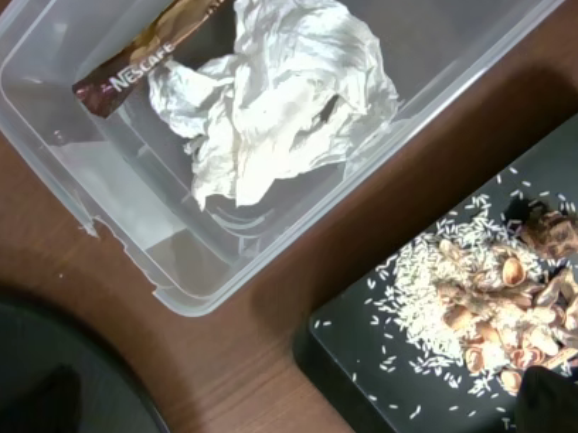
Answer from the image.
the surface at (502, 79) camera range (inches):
12
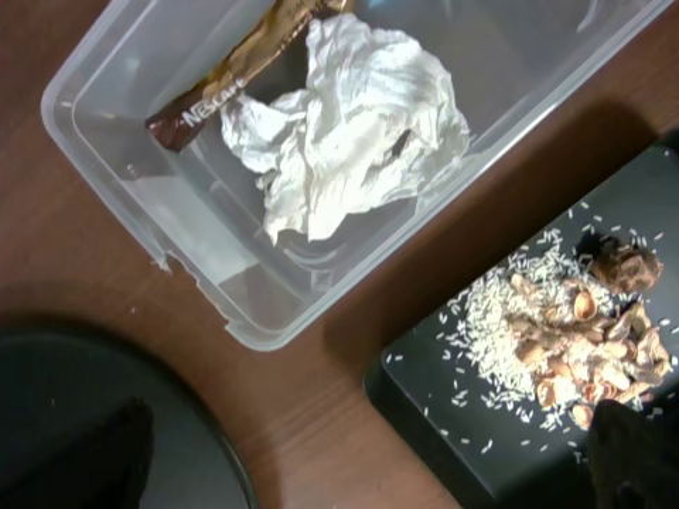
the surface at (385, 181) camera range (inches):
12
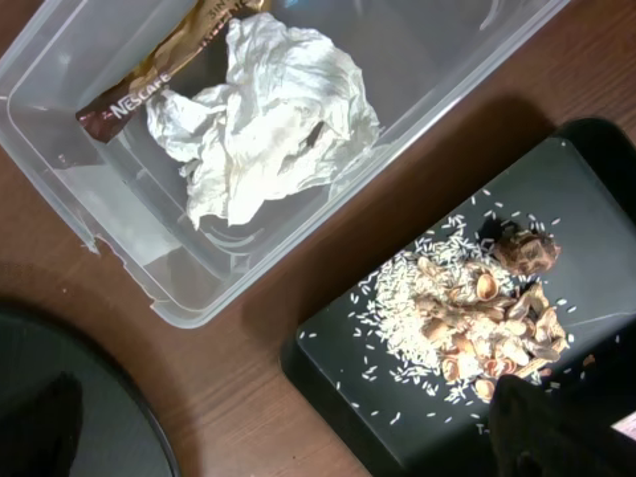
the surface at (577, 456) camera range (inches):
3
